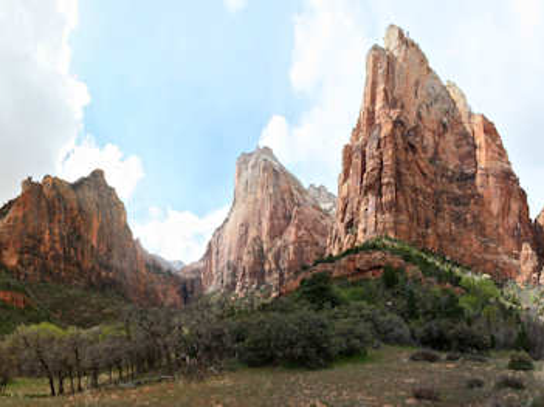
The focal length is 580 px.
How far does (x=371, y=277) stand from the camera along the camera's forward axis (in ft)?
264

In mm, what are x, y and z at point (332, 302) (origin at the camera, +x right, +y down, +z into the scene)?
(6505, 11243, 65594)

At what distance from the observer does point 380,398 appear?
21.9 metres

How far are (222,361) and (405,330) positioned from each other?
18024mm

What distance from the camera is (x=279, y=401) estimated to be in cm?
2207

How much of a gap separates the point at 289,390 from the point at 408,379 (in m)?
5.73

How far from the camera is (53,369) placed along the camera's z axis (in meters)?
38.1

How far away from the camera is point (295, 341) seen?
36.3 metres

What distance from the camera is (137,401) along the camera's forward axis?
24128mm

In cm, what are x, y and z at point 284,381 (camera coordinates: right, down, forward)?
(52, 900, 2914)

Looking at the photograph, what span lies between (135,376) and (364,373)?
17.6 meters

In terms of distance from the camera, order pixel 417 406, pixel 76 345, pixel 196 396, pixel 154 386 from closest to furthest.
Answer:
pixel 417 406
pixel 196 396
pixel 154 386
pixel 76 345

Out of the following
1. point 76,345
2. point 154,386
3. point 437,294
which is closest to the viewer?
point 154,386

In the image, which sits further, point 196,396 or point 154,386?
point 154,386

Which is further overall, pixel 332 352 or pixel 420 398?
pixel 332 352

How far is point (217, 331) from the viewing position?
40570mm

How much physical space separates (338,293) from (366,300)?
3.36m

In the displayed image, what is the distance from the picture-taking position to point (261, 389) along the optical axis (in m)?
26.3

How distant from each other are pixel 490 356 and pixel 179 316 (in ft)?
73.0

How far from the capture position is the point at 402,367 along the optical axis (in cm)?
3347

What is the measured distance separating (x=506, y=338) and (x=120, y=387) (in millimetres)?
33779

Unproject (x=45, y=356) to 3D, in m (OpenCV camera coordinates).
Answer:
(-15.54, 10.58, 38.10)

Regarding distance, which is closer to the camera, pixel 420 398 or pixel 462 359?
pixel 420 398
